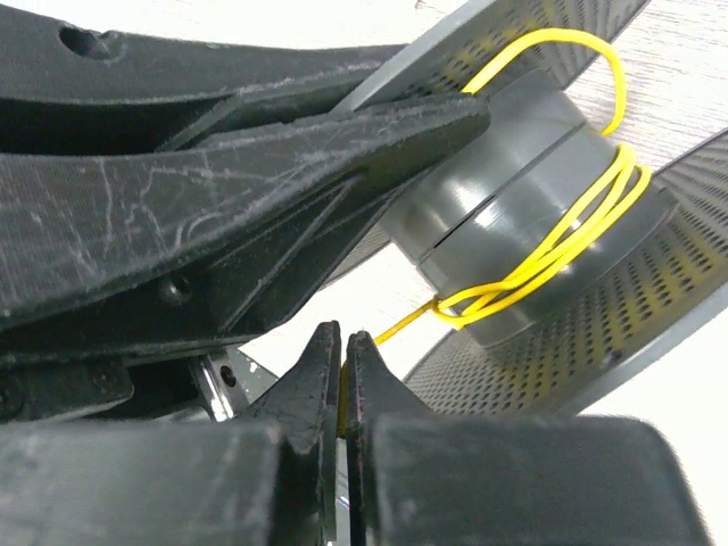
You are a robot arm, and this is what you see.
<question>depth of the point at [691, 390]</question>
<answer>The depth is 32.0 cm.</answer>
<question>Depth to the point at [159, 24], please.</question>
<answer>53.4 cm from the camera.</answer>
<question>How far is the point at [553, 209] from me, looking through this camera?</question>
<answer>Approximately 13.4 cm.</answer>
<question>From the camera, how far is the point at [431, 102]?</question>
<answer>It's roughly 9.9 cm from the lens.</answer>
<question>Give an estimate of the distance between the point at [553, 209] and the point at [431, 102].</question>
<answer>Looks like 5.4 cm.</answer>
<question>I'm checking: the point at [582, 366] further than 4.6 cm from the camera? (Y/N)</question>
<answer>Y</answer>
